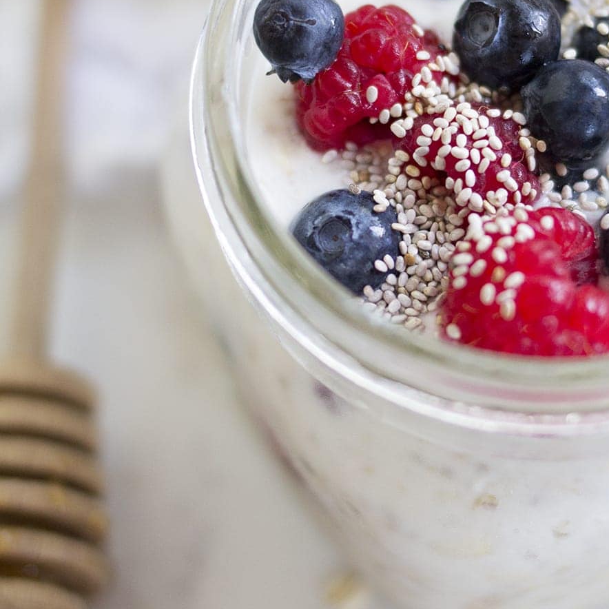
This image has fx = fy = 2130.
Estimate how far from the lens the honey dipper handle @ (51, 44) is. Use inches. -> approx. 15 in
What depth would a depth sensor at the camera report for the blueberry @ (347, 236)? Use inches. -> approx. 11 in
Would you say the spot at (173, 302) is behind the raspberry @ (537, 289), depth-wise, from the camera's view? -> yes
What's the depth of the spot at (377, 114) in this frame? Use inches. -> approx. 11 in
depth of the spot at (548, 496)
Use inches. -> approx. 11 in
